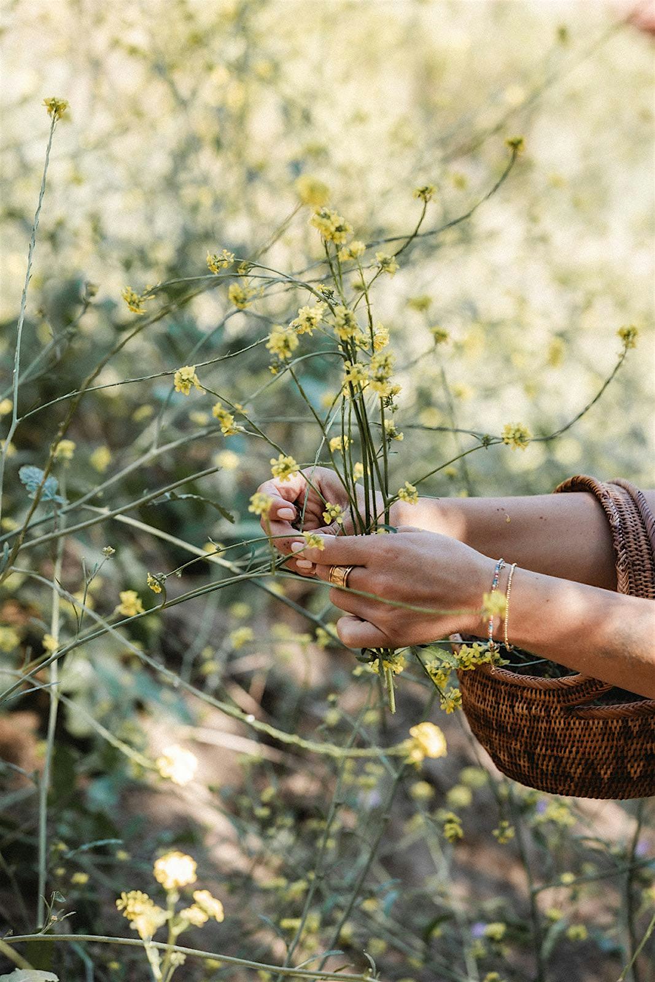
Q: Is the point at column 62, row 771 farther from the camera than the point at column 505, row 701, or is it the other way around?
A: point at column 62, row 771
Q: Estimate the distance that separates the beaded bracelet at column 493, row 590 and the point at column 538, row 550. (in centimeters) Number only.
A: 20.9
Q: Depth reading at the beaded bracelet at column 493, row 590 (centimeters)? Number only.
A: 86.4
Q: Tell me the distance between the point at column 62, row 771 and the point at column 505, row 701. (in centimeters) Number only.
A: 46.1
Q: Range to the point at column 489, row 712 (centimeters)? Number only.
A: 97.0
